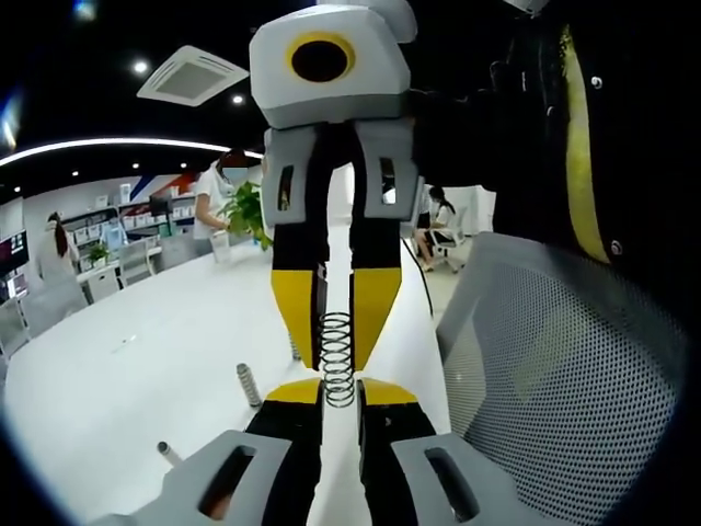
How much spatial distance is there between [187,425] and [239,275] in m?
0.634

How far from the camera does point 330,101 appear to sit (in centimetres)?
9.2

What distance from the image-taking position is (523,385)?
13.9 centimetres

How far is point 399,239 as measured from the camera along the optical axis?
0.102 metres

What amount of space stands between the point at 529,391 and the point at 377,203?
189mm

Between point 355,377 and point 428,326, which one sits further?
point 428,326

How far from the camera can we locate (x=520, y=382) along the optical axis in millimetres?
143

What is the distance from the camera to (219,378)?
0.828 feet

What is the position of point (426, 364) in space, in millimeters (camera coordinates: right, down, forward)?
(102, 118, 267)

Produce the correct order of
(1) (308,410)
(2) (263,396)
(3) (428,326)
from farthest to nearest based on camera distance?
(3) (428,326), (2) (263,396), (1) (308,410)

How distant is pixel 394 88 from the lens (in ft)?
0.273

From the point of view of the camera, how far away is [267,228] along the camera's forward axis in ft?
0.364

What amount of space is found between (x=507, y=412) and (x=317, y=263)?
20.3 centimetres

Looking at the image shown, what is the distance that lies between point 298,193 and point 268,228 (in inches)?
0.91

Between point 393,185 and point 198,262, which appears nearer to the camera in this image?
point 393,185

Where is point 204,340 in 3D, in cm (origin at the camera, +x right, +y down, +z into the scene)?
(-25.4, 12.2, 34.6)

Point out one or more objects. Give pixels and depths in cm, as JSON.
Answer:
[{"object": "small steel spring", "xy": [337, 355], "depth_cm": 10.7}]

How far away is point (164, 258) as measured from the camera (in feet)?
7.470
